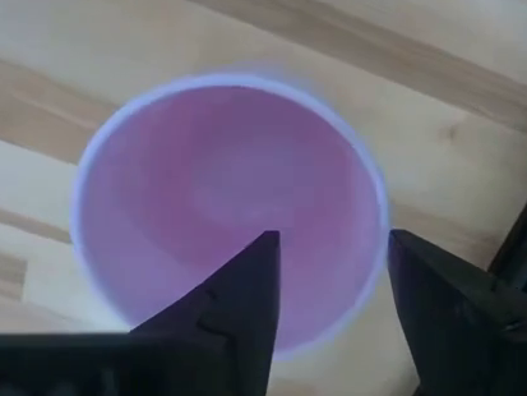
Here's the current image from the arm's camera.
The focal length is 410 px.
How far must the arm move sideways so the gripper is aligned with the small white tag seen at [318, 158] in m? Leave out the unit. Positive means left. Not found.
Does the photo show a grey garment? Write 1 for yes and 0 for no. 0
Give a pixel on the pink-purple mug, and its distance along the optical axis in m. [229, 208], 0.185 meters
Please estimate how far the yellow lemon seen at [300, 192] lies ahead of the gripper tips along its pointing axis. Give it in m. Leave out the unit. No yellow lemon visible.
